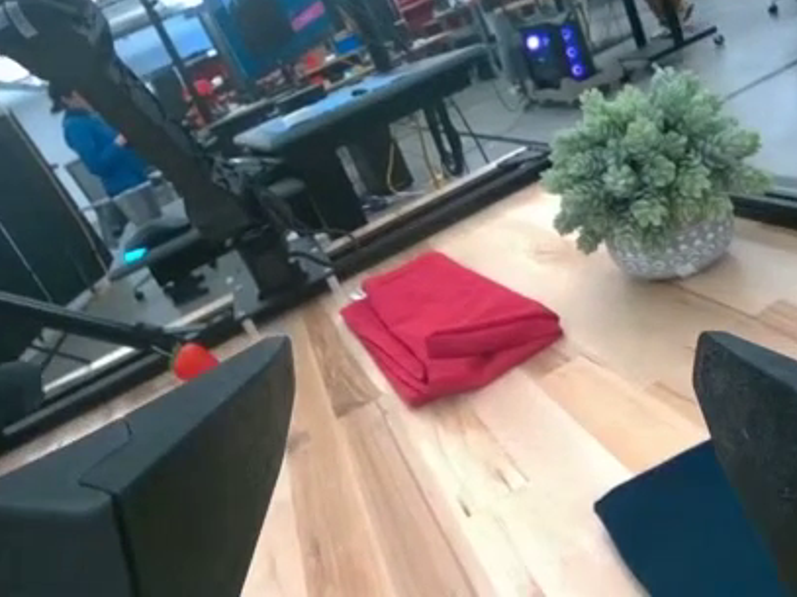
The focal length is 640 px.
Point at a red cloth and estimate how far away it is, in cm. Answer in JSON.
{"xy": [443, 361], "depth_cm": 45.8}
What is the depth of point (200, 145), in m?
0.668
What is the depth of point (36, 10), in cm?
49.9
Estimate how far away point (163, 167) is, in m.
0.641
